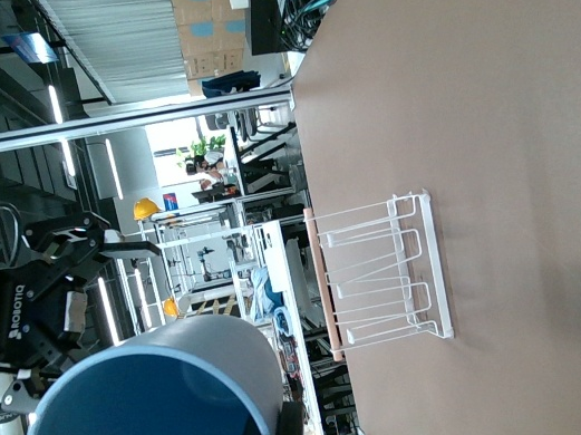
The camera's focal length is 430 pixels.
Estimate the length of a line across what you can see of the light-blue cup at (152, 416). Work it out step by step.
Physical span: about 8.0 cm
Opposite edges: (37, 414), (275, 419)
Span in the image = sqrt((275 - 37)^2 + (419 - 414)^2) = 238 px
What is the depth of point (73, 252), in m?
0.38
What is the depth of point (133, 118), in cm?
130.8
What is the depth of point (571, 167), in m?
0.39
